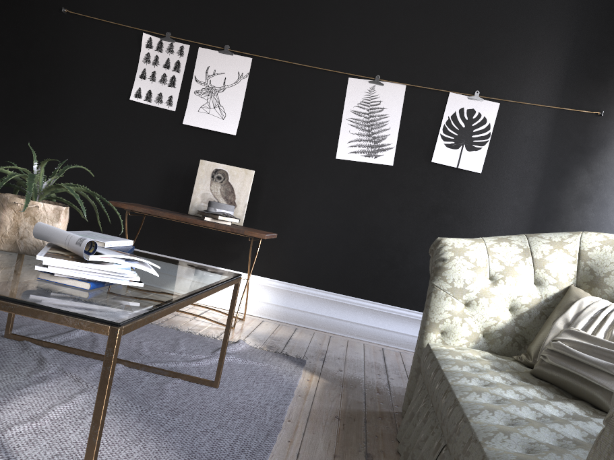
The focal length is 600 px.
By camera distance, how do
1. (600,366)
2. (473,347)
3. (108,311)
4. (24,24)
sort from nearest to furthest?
(108,311) < (600,366) < (473,347) < (24,24)

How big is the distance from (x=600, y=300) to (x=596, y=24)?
2971 mm

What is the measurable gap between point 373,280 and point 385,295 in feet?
0.51

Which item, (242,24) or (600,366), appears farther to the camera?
(242,24)

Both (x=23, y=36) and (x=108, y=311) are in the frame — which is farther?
(x=23, y=36)

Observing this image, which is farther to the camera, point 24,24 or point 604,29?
point 24,24

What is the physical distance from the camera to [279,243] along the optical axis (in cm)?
492

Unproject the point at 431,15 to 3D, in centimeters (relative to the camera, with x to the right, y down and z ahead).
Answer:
(99, -170, 480)

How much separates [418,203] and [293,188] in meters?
1.02

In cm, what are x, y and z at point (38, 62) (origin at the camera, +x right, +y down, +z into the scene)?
(-227, -141, 510)

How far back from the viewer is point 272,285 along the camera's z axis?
492 cm

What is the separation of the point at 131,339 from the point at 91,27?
296cm

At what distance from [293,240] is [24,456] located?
3252mm

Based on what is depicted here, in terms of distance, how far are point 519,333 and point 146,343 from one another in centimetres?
200

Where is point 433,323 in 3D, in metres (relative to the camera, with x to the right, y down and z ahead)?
(0.63, 0.47, 2.95)

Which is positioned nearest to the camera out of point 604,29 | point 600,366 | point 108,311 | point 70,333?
point 108,311

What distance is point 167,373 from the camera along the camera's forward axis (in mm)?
2854

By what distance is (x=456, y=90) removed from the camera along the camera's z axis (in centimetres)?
479

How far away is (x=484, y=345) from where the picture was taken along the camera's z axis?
9.60 ft

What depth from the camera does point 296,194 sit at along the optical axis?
4909 millimetres

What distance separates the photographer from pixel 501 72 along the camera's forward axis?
15.6 feet

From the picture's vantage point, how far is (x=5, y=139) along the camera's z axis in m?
5.13

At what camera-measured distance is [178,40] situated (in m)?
4.99
